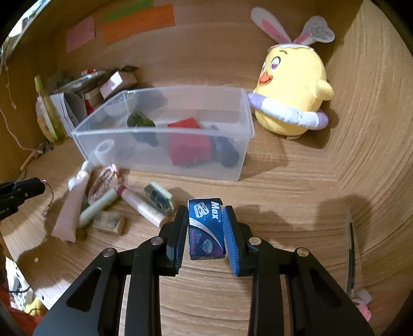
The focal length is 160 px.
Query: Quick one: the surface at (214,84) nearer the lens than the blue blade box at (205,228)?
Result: no
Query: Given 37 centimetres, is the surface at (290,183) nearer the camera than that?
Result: yes
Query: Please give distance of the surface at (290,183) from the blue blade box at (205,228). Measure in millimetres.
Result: 145 millimetres
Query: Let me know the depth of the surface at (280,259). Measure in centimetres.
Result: 6.6 centimetres
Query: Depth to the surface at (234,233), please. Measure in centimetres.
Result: 8.5 centimetres
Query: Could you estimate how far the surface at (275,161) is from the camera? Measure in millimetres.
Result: 229 millimetres
